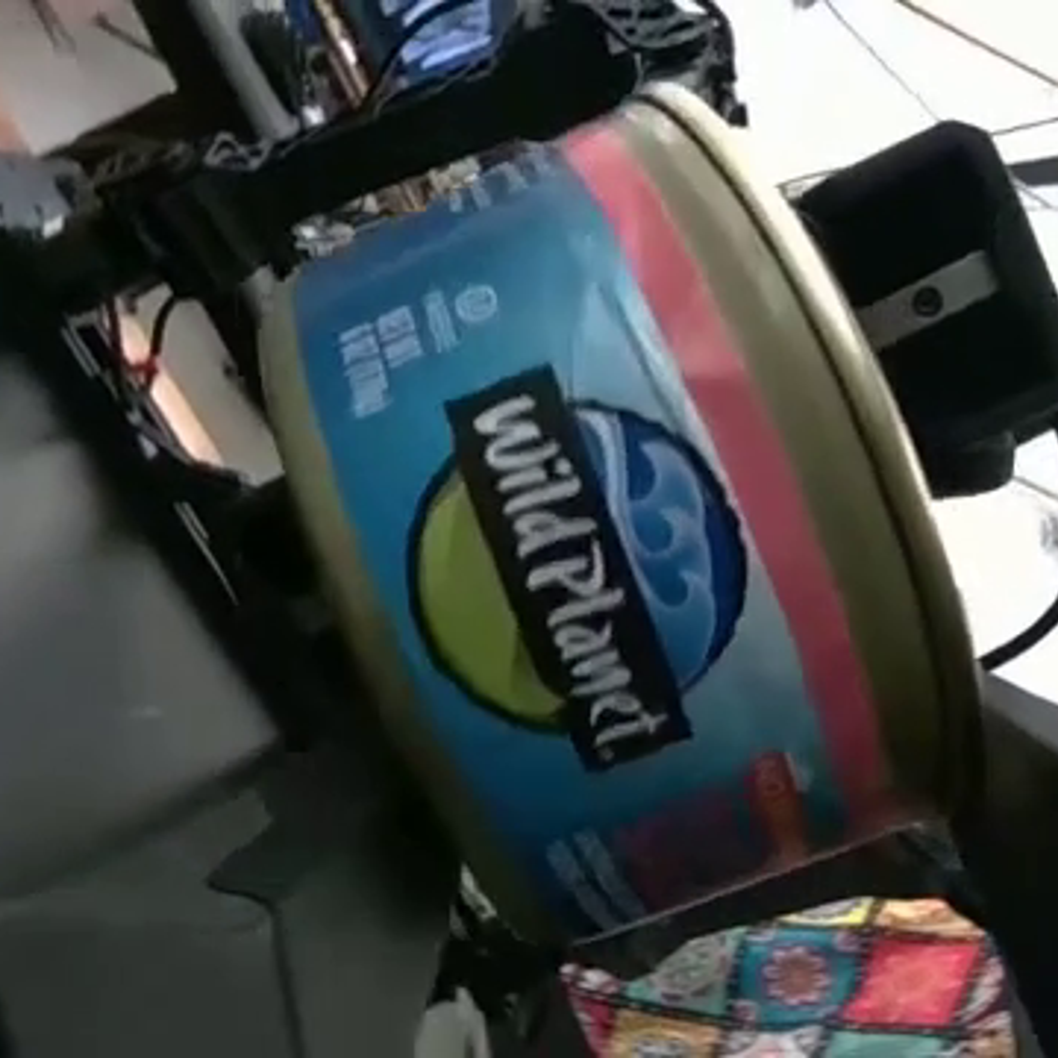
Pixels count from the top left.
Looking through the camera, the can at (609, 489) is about 8.6 cm away.
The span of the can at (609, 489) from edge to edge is 5.3 cm.
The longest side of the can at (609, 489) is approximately 7.8 cm.
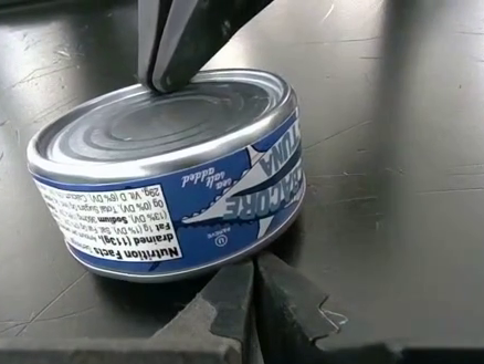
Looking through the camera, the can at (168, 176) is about 8.4 cm away.
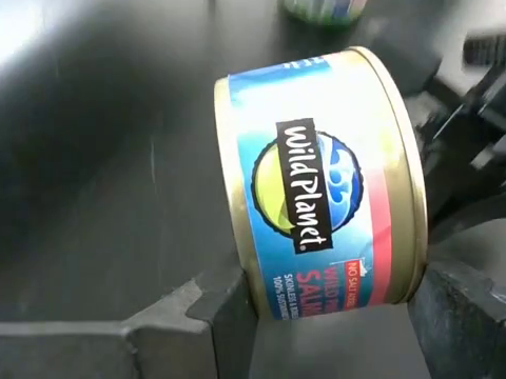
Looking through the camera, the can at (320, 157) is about 8.1 cm away.
